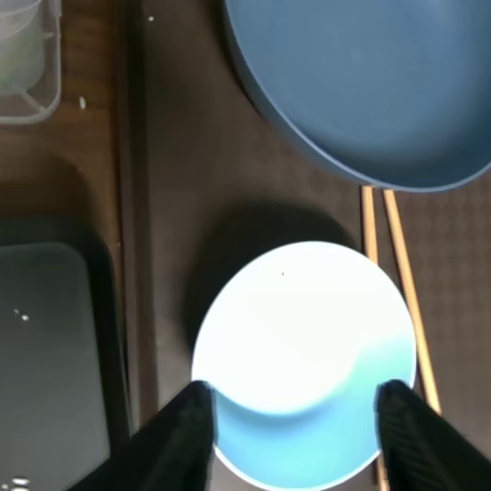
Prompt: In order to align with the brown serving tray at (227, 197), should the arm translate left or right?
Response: left

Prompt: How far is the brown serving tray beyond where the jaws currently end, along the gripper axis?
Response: 16.4 centimeters

